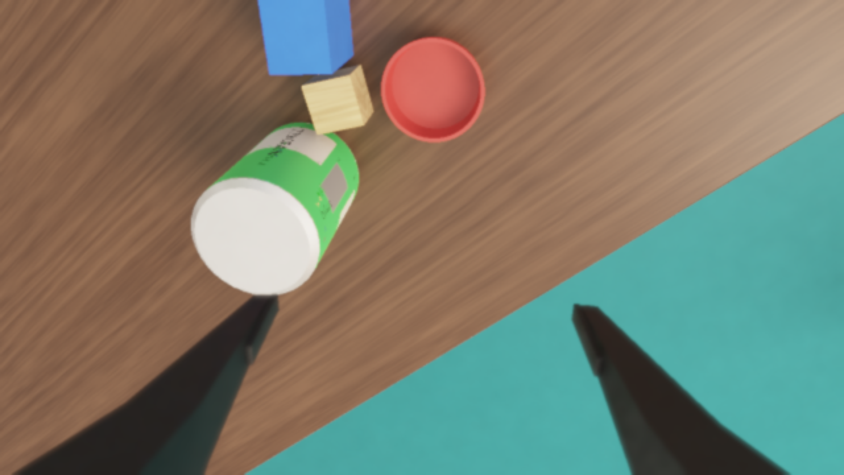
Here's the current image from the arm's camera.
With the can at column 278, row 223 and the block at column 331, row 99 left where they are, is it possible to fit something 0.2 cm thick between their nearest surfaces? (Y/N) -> Y.
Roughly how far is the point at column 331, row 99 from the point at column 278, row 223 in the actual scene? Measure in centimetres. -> 9.3
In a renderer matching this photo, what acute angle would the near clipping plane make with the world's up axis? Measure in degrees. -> 61
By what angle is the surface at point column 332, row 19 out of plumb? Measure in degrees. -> 0
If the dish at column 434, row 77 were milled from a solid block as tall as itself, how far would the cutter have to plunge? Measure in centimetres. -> 1.6
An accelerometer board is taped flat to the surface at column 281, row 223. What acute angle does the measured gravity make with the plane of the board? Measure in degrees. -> 90
